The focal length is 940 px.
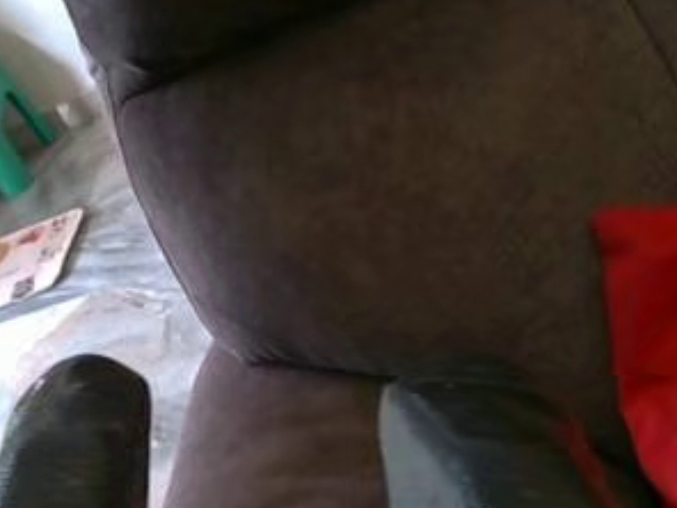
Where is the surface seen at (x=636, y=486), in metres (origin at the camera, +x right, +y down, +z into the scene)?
(0.150, 0.119, 0.490)

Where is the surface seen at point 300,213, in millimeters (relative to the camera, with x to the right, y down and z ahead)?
(-21, -21, 496)

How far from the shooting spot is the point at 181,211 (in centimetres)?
51.8

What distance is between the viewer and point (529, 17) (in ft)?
1.557

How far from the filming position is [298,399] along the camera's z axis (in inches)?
20.80

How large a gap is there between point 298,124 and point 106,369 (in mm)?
408

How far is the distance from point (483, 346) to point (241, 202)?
0.487 ft

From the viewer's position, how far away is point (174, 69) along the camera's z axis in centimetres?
51.2

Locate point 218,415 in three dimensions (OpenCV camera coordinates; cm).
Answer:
(-7.2, 9.6, 54.7)

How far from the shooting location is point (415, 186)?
1.586 feet

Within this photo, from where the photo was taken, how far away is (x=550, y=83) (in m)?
0.474

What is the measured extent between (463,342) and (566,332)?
0.166 feet

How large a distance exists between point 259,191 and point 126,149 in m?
0.093

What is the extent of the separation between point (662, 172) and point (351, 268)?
15.5cm

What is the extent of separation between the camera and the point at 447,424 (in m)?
0.082

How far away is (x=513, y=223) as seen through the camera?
1.577 ft

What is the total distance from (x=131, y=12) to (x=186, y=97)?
0.052 metres

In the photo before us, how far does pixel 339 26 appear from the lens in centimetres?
48.8
